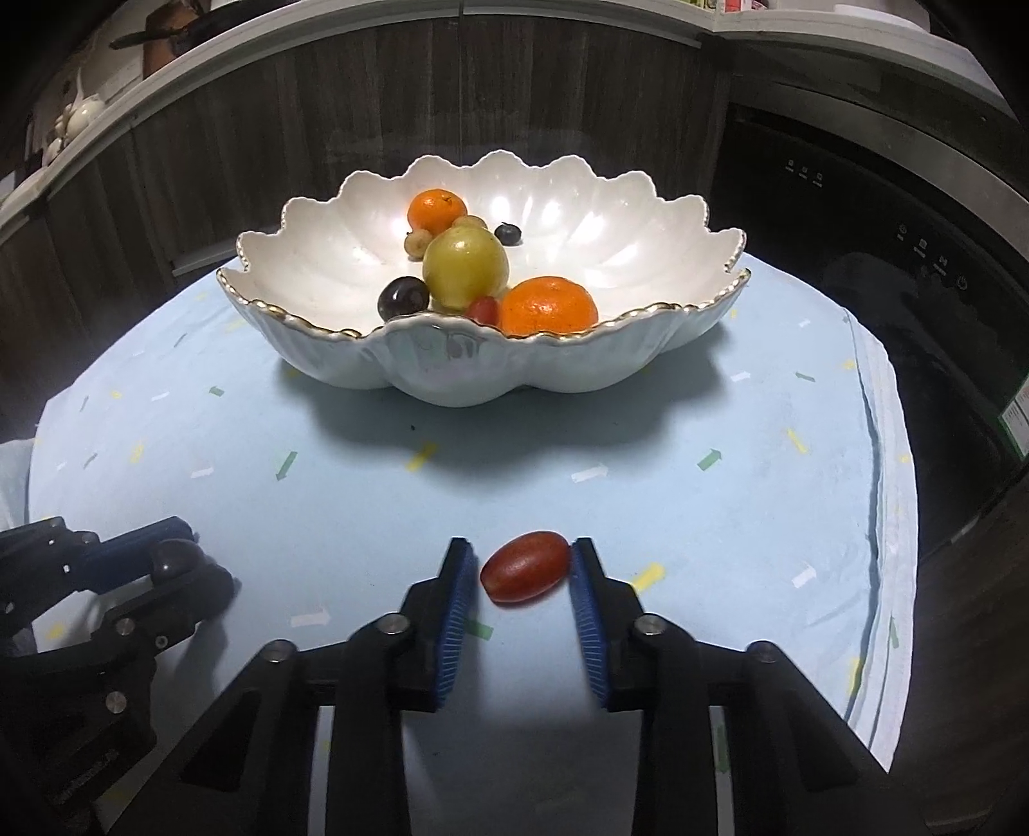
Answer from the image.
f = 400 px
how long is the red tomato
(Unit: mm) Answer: 29
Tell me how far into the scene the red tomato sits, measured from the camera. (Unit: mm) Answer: 113
